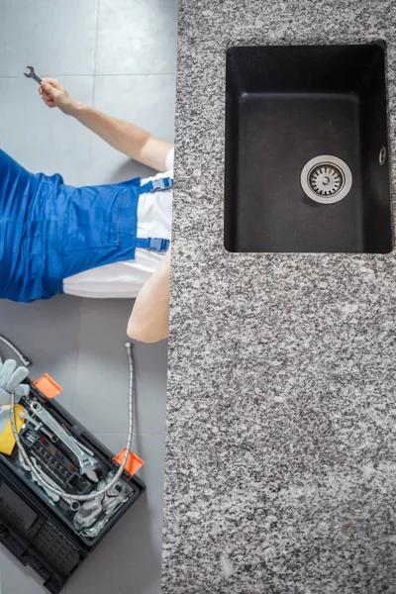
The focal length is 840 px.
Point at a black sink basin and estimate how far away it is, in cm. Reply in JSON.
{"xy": [306, 149], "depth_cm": 185.5}
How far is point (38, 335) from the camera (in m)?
2.603
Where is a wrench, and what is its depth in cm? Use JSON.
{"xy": [67, 442], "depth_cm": 239.1}
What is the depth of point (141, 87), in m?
2.668
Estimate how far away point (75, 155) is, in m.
2.661
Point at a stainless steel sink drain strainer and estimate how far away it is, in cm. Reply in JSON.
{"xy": [326, 179], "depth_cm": 183.0}
